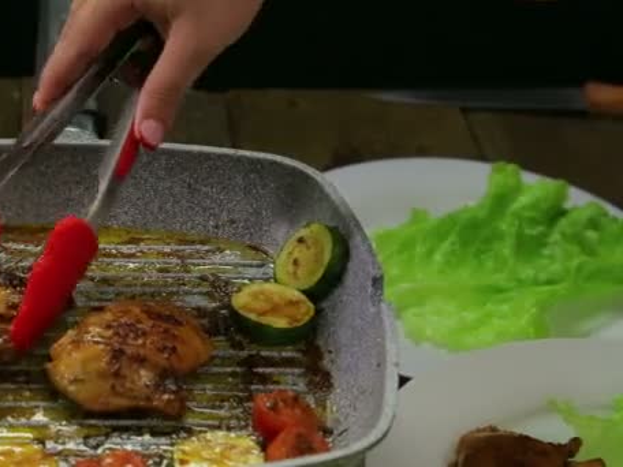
What depth would a depth sensor at the camera report for the red silicone tong tip near (53, 279)? I need it in cm. Answer: 96.5 cm
I'd like the distance from the camera to the tong handle near (66, 105). I need it in cm. Answer: 100.0 cm
What depth does the camera see the metal tongs near (67, 232) at? I need it in cm. Answer: 95.6 cm
Find the distance between the point at (346, 342) and the camera. I need it in cm. Answer: 97.3 cm
From where this photo was taken, how far away is the point at (94, 281)? I need it in cm. Answer: 102.8 cm
If I'm looking through this camera, how far away is the point at (146, 314)? I need it in cm. Answer: 97.8 cm
camera to the point at (254, 333) distance pls
I need it in cm. Answer: 98.7 cm
Please estimate how far the red silicone tong tip near (53, 279) lies from the tong handle near (66, 105). I need it in cm. Answer: 10.4 cm
